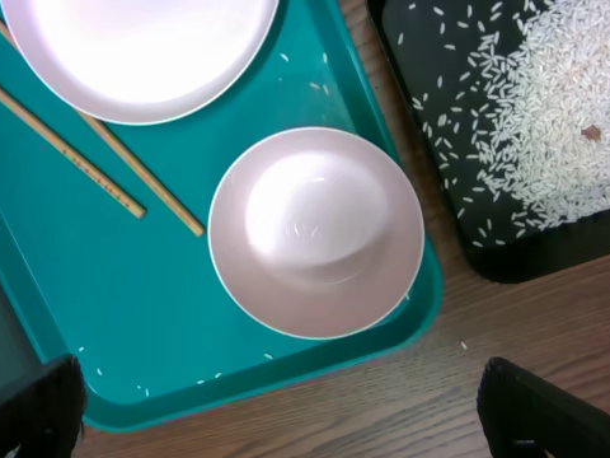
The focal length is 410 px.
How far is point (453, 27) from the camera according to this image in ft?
0.808

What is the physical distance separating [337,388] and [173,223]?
0.169 meters

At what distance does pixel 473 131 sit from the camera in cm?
25.6

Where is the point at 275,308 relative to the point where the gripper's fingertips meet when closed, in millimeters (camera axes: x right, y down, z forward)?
(-13, 16, 167)

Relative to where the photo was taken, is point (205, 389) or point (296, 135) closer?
point (296, 135)

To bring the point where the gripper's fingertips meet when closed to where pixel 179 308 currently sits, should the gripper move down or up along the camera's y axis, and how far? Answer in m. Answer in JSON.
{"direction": "down", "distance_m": 0.025}

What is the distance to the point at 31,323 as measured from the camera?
30.9 centimetres

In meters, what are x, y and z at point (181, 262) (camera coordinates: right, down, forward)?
(-0.090, 0.025, 0.295)

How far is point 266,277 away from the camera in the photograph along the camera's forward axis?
271 mm

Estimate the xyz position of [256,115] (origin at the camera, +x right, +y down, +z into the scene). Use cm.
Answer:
(-3.2, -7.4, 26.8)

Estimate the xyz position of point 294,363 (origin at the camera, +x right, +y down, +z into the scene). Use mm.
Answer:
(-8, 95, 293)

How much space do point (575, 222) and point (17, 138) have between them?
38.5 cm

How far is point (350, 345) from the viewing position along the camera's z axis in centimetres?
28.3

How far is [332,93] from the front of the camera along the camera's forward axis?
260 millimetres

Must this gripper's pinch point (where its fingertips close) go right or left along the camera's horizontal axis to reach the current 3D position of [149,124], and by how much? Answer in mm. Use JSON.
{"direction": "left", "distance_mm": 95}

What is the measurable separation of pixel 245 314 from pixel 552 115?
0.231 meters

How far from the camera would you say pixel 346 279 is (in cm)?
27.4

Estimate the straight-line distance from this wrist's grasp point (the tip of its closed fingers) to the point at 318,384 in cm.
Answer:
22.6

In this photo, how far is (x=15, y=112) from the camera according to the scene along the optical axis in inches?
11.23

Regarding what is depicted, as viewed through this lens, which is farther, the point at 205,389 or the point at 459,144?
the point at 205,389

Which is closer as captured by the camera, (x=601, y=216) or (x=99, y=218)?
(x=601, y=216)

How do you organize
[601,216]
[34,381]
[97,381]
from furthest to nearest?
[97,381], [601,216], [34,381]

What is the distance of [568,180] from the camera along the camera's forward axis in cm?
25.3

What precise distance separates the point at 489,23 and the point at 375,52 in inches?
2.59

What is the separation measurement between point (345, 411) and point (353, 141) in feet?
0.650

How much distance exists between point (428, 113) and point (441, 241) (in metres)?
0.081

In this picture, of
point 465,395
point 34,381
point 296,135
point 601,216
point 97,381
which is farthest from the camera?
point 97,381
